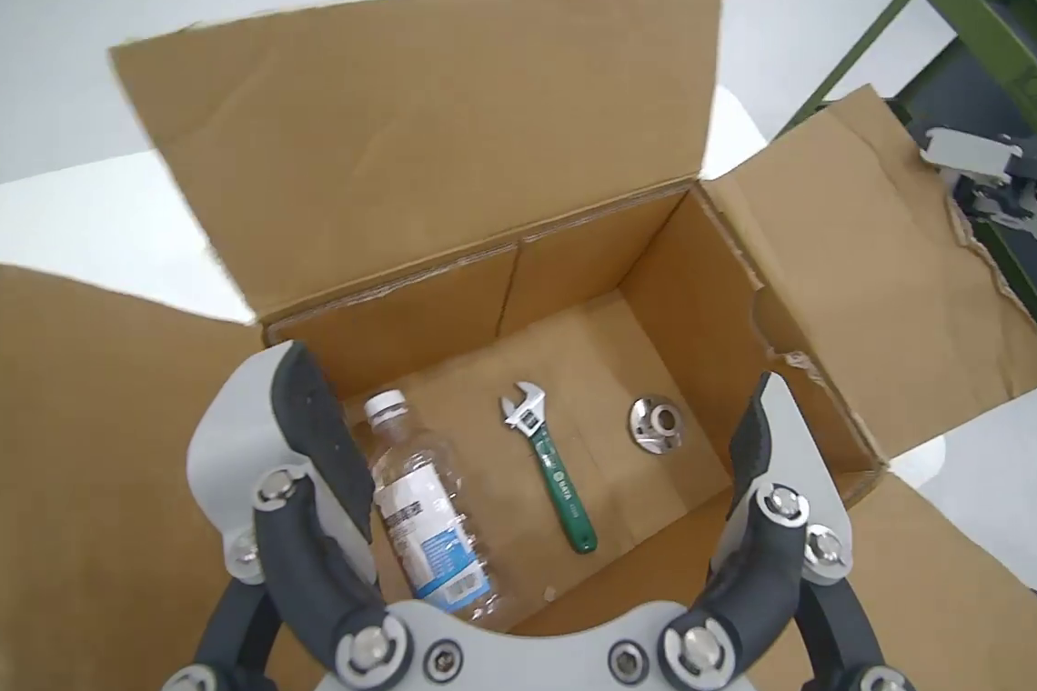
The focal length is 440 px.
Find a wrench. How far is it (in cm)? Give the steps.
Position in the image: (550, 466)
Edges: (522, 401), (577, 553)
Size in pixels = sqrt((577 - 522)^2 + (553 - 401)^2) = 162 px
True size ≈ 13.3 cm
Distance = focal length * true size / size in pixels = 440 * 13.3 / 162 = 36.1 cm
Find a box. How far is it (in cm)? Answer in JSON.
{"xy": [448, 145], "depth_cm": 21.6}
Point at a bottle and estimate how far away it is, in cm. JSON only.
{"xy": [423, 498], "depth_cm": 28.7}
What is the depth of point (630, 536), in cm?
37.1
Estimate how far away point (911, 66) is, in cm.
206.0
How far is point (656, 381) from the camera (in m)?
0.425
